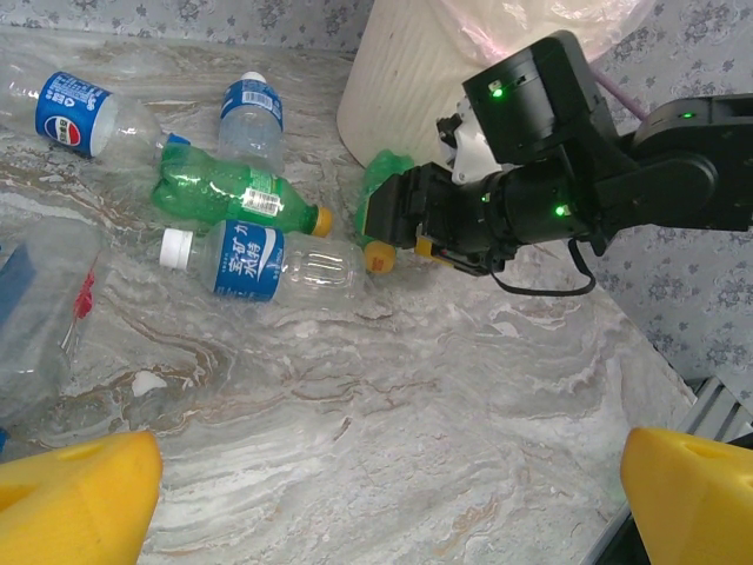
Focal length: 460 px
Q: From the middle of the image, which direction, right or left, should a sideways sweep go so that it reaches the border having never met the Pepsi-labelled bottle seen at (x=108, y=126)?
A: Right.
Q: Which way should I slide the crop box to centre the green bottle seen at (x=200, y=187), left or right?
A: Left.
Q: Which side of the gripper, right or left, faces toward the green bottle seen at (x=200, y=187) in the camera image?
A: Left.
